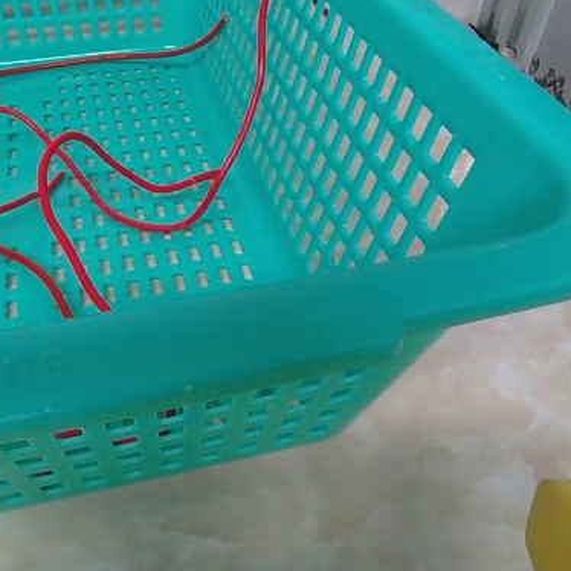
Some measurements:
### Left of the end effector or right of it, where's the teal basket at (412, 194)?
right

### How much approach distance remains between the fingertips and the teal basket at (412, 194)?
roughly 97 mm

